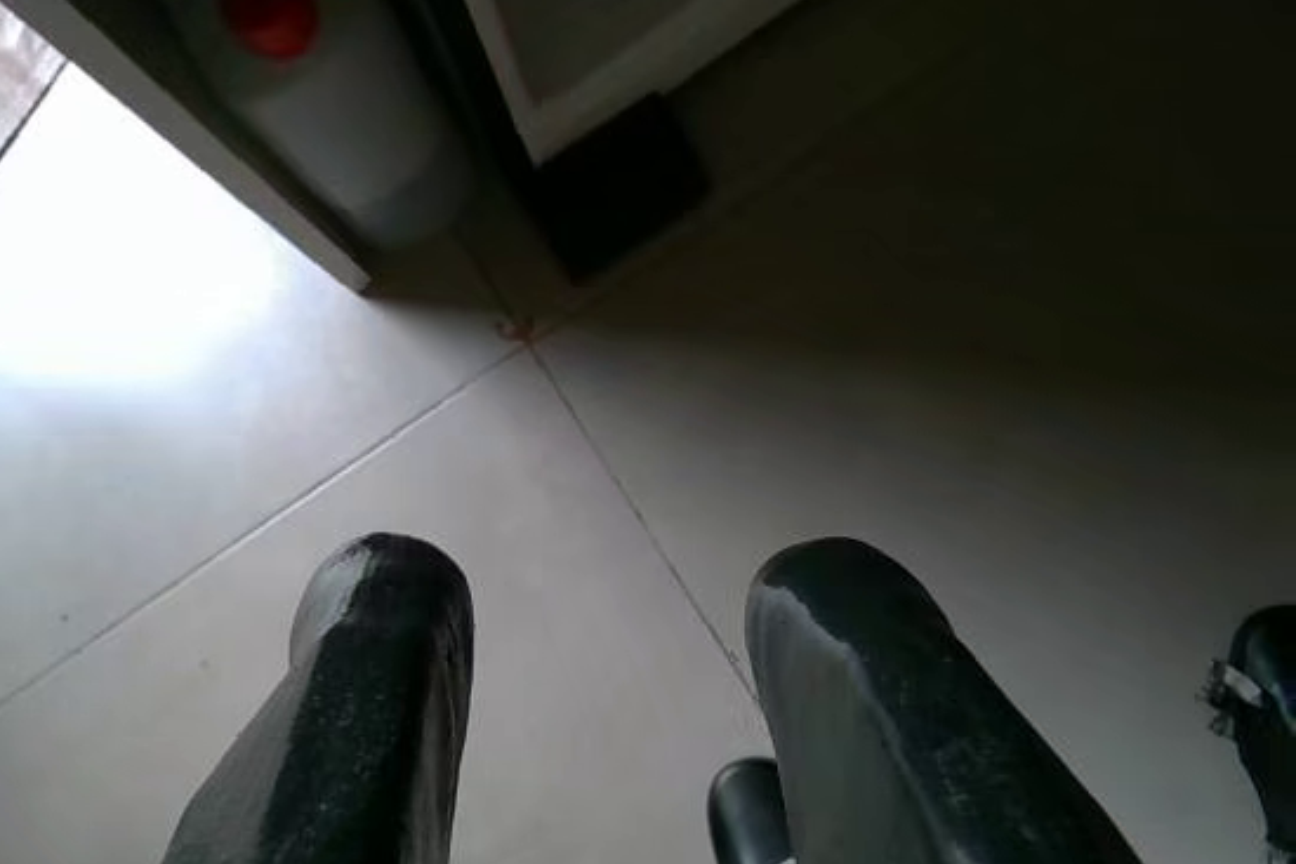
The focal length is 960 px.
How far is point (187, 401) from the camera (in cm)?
72.3
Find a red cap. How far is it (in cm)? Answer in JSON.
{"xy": [283, 31], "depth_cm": 45.7}
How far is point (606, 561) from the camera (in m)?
0.661
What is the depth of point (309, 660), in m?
0.072
